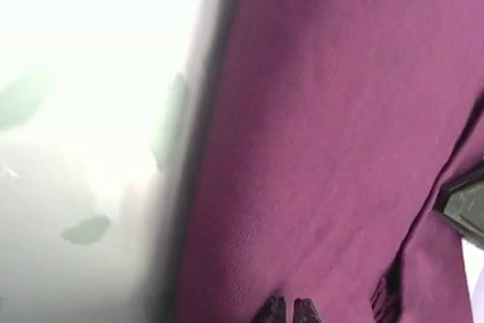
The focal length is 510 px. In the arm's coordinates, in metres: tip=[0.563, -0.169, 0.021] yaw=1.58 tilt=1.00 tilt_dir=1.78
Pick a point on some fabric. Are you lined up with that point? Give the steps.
Fabric: pixel (382, 27)
Where the gripper would land if it went straight down: (279, 296)
Gap right in the picture ≈ 0.048 m
Gap up in the picture ≈ 0.067 m
Picture right, in the arm's axes = (cos(yaw), sin(yaw)) = (cos(1.58), sin(1.58)) = (-0.009, 1.000)
Picture up, in the arm's axes = (-sin(yaw), cos(yaw)) = (-1.000, -0.009)
Move = gap right × picture right + gap up × picture up = 0.048 × (-0.009, 1.000) + 0.067 × (-1.000, -0.009) = (-0.067, 0.047) m
New position = tip + move = (0.563, -0.169) + (-0.067, 0.047) = (0.496, -0.122) m
Length of the move = √((-0.067)² + 0.047²) = 0.082 m
Lined up (within 0.02 m)? 0.082 ≥ 0.02, so no
